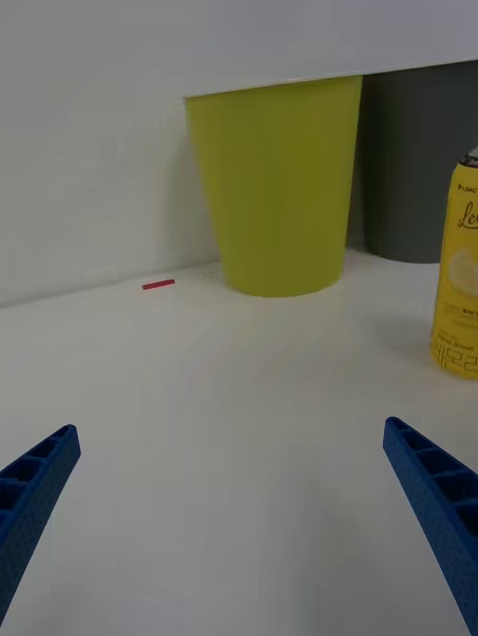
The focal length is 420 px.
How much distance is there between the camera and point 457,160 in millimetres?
458

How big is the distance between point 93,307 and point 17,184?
7.06 inches

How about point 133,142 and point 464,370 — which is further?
point 133,142

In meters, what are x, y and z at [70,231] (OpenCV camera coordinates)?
(-0.228, -0.117, 0.555)

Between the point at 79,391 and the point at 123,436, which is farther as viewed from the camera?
the point at 79,391

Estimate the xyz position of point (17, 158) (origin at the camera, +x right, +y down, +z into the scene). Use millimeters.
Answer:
(-271, -195, 499)

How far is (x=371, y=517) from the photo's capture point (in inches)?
9.27

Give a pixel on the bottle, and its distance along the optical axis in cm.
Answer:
(465, 282), 30.0 cm

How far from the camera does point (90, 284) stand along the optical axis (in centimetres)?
59.5

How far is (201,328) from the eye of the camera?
45.7cm

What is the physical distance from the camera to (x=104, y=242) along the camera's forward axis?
57.2cm

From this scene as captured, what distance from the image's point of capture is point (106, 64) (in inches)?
18.87

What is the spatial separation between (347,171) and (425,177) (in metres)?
0.101

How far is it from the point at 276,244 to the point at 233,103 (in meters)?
0.150

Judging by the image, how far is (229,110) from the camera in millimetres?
394

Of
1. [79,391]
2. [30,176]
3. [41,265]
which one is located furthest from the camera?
[41,265]

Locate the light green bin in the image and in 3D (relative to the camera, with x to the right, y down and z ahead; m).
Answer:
[279, 181], at (0.041, -0.141, 0.428)

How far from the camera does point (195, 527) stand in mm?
243

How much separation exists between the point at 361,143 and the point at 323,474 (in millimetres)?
439
